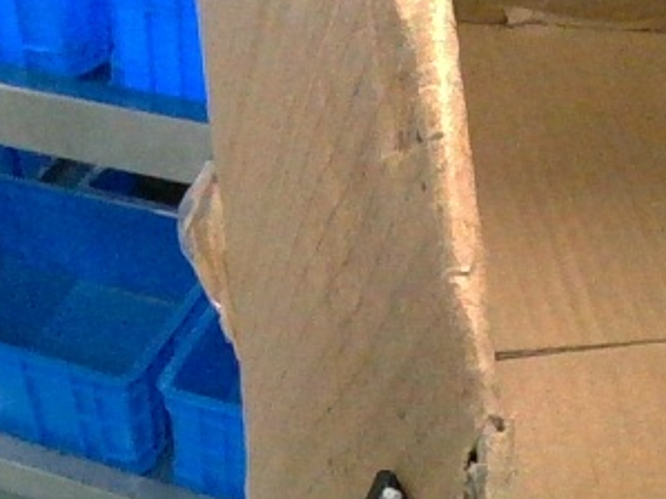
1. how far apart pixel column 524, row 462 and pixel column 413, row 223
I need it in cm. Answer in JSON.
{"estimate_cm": 20.5}
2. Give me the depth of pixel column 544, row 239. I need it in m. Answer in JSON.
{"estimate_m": 0.320}
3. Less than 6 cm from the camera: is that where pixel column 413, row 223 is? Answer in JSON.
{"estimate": false}
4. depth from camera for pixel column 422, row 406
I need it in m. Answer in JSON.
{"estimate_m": 0.082}
